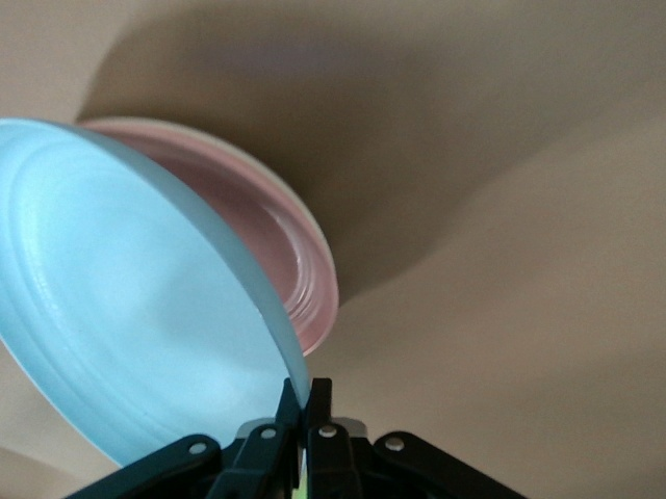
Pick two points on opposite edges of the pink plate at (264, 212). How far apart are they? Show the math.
Real size ≈ 13.7 cm
Edges: (148, 119), (336, 311)
Size in pixels = √((336 - 148)² + (311 - 119)²) = 269 px
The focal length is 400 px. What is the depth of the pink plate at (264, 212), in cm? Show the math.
Distance from the camera = focal length · real size / size in pixels = 400 · 13.7 / 269 = 20.4 cm
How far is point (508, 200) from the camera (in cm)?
21.5
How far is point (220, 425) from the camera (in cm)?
19.8
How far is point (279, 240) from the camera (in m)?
0.221
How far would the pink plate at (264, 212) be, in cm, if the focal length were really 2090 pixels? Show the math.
Distance from the camera = focal length · real size / size in pixels = 2090 · 13.7 / 269 = 106.4 cm
